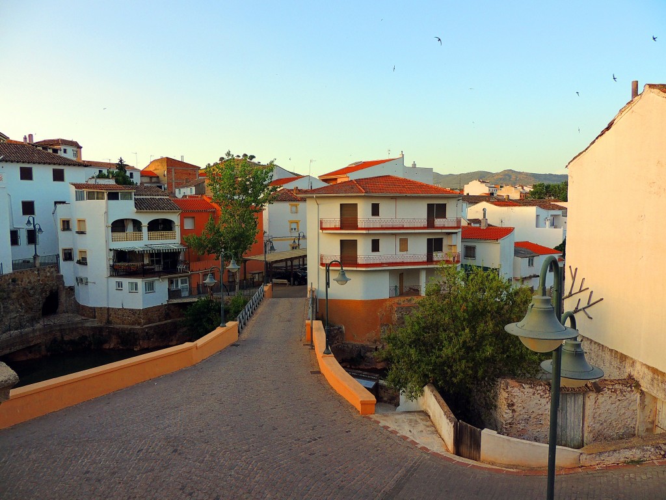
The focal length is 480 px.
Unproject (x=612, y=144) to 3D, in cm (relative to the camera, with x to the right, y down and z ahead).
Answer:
(819, -310, 1420)

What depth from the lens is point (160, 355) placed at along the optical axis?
46.3 feet

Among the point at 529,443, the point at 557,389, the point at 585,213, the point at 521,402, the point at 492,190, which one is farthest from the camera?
the point at 492,190

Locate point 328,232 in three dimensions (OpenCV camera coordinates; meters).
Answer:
(-0.26, -1.08, 30.28)

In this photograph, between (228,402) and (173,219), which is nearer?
(228,402)

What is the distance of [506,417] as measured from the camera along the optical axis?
11.8m

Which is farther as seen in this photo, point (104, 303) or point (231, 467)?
point (104, 303)

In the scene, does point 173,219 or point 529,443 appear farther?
point 173,219

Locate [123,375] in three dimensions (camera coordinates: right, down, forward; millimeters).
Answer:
(-5575, 3345, 12867)

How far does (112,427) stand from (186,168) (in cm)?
6251

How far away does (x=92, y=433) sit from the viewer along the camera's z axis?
9.73m

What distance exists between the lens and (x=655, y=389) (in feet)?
38.3

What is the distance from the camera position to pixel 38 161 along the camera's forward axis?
36.6 m

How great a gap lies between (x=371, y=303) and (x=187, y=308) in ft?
42.9

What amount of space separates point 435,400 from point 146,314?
2579 centimetres

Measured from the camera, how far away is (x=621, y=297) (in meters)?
13.3

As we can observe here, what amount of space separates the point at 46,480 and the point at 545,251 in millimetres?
39227

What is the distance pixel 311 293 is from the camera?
94.0 feet

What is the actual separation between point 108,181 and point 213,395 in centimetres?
3165

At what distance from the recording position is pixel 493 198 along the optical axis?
189 ft

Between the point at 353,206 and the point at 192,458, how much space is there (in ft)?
74.2

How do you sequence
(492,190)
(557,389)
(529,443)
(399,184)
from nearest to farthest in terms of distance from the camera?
(557,389)
(529,443)
(399,184)
(492,190)

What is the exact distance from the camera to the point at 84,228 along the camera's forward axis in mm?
33156
